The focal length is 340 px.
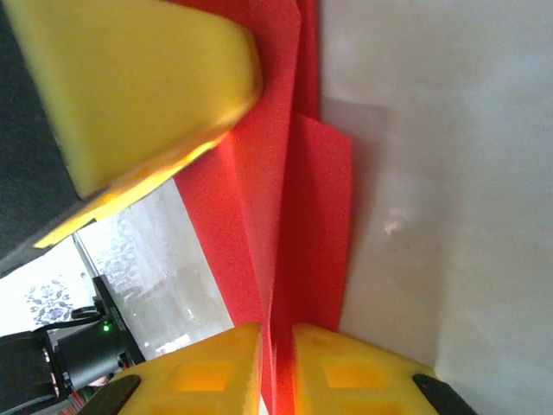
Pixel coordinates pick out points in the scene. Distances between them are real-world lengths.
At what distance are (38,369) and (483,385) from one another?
0.422 m

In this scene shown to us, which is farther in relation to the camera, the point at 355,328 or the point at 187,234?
the point at 187,234

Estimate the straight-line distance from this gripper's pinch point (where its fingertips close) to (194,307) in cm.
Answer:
8.9

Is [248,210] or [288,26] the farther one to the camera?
[248,210]

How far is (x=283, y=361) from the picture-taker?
95 mm

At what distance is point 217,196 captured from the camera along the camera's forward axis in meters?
0.109

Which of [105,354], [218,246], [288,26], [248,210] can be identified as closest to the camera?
[288,26]

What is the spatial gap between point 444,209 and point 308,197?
2.9 centimetres

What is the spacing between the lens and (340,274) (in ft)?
0.250

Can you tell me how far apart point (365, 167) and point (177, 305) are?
162mm

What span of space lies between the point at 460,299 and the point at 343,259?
0.025 meters

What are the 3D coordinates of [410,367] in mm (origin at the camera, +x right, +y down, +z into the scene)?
(26, 31, 66)

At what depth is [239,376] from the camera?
0.209 ft

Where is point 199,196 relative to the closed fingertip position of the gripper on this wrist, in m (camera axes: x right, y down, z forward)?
(-0.027, -0.040, 0.023)

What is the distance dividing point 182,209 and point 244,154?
0.226ft

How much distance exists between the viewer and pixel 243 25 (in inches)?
2.90

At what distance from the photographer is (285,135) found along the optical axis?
7.4 centimetres

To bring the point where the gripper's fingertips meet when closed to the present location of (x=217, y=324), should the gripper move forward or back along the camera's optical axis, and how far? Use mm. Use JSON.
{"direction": "forward", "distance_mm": 58}

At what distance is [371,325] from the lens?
0.245ft

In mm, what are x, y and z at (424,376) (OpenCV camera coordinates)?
(28, 31, 63)

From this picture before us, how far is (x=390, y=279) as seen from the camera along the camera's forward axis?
2.64 inches

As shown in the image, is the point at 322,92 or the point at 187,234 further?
the point at 187,234

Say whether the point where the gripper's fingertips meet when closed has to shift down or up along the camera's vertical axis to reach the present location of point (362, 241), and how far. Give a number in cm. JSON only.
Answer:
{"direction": "up", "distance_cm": 2.9}

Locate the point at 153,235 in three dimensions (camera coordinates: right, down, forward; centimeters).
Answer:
(-7.1, 1.4, 19.4)

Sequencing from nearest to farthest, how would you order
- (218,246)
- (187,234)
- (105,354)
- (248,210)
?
(248,210) → (218,246) → (187,234) → (105,354)

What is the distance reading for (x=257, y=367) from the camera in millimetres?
77

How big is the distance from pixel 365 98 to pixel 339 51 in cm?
1.0
